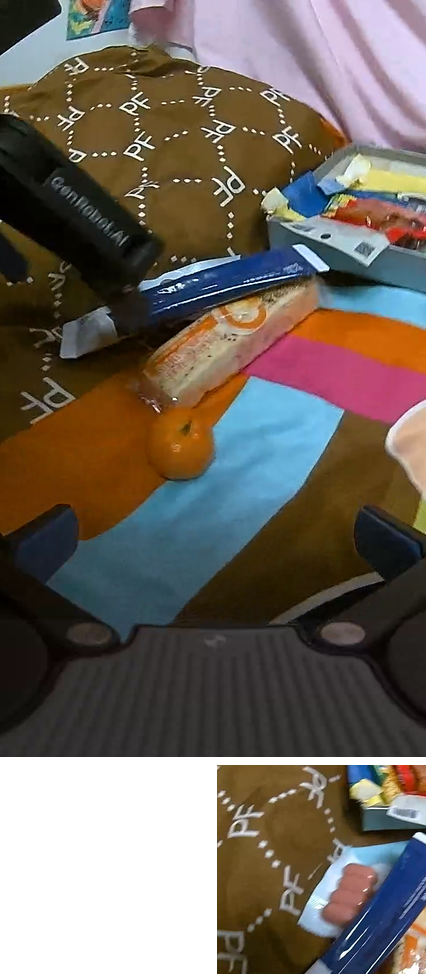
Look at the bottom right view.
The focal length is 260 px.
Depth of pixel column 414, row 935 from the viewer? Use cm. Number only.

18.1

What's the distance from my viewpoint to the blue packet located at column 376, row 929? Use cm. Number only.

17.7

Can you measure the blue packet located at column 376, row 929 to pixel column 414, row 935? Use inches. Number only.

1.2

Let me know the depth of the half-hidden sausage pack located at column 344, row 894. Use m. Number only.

0.215

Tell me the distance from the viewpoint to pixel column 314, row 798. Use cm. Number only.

22.6

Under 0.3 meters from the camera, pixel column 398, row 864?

Yes

